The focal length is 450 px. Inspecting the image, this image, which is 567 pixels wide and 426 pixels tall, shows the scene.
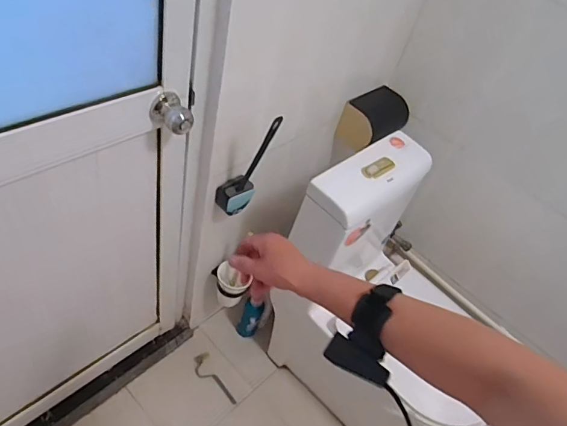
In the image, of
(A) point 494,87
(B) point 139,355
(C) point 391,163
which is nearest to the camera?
(C) point 391,163

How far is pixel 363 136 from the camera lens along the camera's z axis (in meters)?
1.31

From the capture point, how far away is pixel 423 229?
5.265 feet

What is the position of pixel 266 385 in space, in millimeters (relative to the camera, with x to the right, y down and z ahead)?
(-54, 554, 1436)

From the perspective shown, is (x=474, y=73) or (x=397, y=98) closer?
(x=474, y=73)

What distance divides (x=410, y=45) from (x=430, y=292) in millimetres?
725

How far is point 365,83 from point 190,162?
24.46 inches

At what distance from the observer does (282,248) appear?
558 mm

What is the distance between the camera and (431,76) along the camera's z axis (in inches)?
52.29

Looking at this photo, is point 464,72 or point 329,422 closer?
point 464,72

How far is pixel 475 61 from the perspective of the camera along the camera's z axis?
4.020ft

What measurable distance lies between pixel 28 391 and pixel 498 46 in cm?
151.3

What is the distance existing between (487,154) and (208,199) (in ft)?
2.81

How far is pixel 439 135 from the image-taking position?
4.695 ft

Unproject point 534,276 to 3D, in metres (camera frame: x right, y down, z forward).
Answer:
(0.795, 0.200, 1.419)

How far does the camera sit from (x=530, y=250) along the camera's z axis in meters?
1.39

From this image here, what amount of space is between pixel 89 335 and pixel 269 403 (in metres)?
0.58

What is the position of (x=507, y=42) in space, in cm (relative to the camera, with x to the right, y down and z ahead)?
(57.3, -43.5, 114.4)

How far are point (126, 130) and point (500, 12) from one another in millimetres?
943

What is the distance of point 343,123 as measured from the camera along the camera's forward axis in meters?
1.34

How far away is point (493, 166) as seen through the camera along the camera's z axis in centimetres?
137.2

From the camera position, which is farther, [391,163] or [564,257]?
[564,257]

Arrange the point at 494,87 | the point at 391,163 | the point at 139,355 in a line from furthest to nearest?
1. the point at 139,355
2. the point at 494,87
3. the point at 391,163
